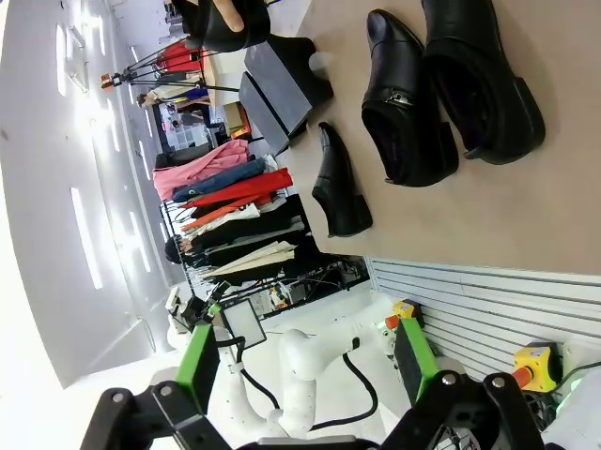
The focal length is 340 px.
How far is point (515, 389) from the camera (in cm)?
8.4
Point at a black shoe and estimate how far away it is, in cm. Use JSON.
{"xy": [345, 208], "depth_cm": 73.8}
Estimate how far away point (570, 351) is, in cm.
42.8
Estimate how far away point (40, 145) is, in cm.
253.8
